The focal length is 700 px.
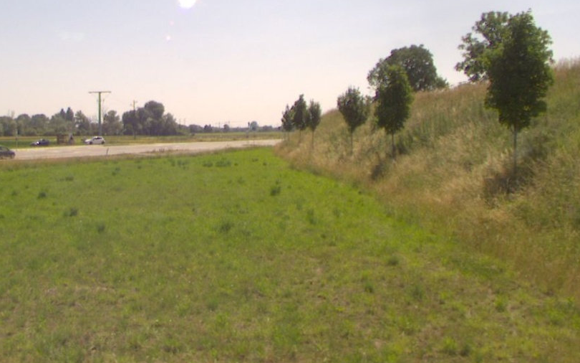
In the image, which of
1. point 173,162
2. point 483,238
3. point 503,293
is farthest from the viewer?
point 173,162

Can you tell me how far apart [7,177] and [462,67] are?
148 feet

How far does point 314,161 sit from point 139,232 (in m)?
31.0

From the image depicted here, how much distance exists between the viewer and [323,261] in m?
20.4

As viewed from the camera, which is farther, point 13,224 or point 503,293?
point 13,224

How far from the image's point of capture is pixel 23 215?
28.2m

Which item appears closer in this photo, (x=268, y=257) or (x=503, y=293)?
(x=503, y=293)

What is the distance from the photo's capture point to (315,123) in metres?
72.2

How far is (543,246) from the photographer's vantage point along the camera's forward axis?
19.6m

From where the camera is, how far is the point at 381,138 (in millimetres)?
53608

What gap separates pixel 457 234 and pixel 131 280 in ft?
36.5

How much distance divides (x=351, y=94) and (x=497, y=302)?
39.0m

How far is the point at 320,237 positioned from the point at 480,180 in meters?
7.84

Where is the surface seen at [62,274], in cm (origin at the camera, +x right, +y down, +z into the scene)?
(-570, 229, 1715)

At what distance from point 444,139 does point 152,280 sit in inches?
929

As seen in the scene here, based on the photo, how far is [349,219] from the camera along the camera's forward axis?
2856 centimetres

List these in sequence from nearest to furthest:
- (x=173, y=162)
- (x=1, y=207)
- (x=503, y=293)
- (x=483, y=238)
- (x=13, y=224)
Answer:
(x=503, y=293)
(x=483, y=238)
(x=13, y=224)
(x=1, y=207)
(x=173, y=162)

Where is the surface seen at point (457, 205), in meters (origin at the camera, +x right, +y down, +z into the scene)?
(5.55, 0.76, 26.06)

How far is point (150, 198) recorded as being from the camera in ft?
118

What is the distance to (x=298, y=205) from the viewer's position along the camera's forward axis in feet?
107

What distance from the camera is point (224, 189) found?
4114cm

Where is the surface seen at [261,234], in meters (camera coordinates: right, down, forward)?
(-1.01, 1.71, 23.84)

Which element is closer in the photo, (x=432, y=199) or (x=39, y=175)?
(x=432, y=199)
